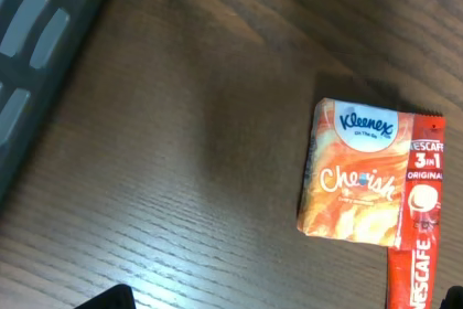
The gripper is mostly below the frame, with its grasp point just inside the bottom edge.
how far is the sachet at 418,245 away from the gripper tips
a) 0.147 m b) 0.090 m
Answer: a) 0.147 m
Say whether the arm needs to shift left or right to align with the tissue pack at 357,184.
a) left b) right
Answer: b) right
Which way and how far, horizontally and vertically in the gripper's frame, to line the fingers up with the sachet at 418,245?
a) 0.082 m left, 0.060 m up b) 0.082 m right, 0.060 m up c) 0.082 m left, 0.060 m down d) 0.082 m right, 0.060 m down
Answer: d) 0.082 m right, 0.060 m down
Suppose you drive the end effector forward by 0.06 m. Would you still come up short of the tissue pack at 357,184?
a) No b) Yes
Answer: b) Yes
